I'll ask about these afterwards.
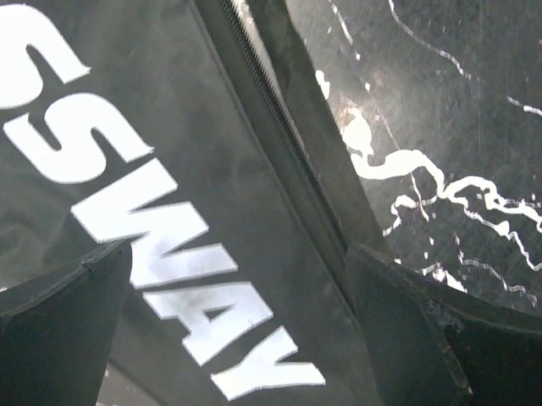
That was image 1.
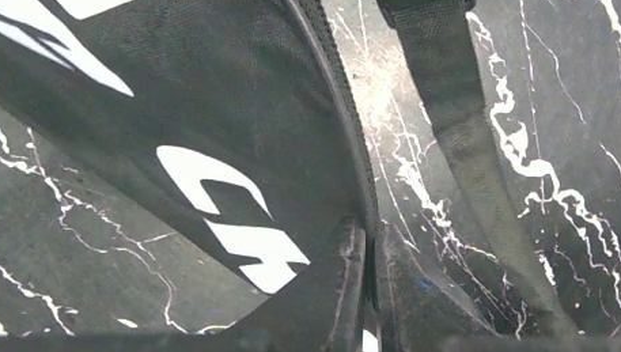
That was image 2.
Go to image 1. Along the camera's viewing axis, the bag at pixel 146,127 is 161 millimetres out.
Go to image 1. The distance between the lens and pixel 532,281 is 216 millimetres.
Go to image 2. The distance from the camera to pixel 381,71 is 341 millimetres.
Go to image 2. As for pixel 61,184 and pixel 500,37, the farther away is pixel 500,37.
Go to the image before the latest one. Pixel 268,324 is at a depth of 195 millimetres.
